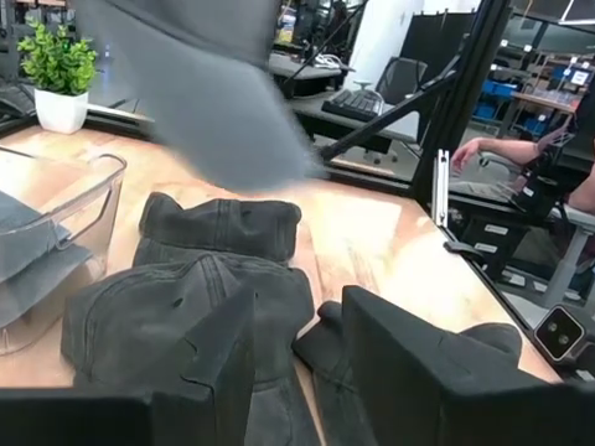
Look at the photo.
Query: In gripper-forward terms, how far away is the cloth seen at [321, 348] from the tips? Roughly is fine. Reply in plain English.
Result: The along-axis distance from the fingertips to the cloth seen at [321, 348] works out to 17 cm.
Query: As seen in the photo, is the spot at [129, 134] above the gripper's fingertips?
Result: Yes.
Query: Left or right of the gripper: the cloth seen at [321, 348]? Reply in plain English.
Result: The side of the gripper that the cloth seen at [321, 348] is on is the right.
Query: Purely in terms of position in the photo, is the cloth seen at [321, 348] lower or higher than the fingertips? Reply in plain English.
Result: In the photo, the cloth seen at [321, 348] appears lower than the fingertips.
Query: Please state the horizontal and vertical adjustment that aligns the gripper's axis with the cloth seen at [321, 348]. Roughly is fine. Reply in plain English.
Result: The in-plane displacement from the gripper axis to the cloth seen at [321, 348] amounts to 4 cm right and 14 cm down.
